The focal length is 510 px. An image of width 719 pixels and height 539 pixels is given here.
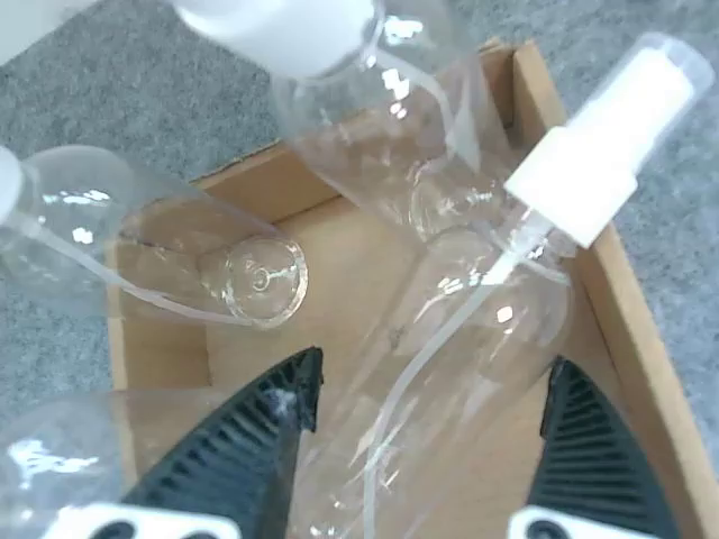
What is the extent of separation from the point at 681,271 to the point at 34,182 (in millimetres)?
161

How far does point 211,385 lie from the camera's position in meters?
0.199

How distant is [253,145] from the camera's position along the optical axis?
0.215 m

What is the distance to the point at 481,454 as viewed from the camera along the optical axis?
15.6 cm

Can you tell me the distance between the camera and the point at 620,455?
0.288ft

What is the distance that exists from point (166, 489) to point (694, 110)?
166 millimetres

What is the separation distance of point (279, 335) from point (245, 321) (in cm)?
1.5

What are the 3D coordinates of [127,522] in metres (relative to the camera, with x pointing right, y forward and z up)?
(-0.034, 0.071, -0.035)

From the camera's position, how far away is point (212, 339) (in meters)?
0.204

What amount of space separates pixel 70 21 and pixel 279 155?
0.209 m

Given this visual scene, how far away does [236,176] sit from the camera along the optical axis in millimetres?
165

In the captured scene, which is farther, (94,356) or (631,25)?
(94,356)

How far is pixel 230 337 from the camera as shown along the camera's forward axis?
201mm

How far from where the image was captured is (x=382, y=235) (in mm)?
181

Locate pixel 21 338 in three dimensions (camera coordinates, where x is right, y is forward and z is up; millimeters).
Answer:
(-177, 255, -35)

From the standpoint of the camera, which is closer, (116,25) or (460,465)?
(460,465)

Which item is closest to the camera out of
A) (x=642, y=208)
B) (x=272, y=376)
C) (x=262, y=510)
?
(x=262, y=510)

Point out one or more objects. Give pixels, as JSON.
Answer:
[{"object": "capped bottle", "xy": [484, 303]}]
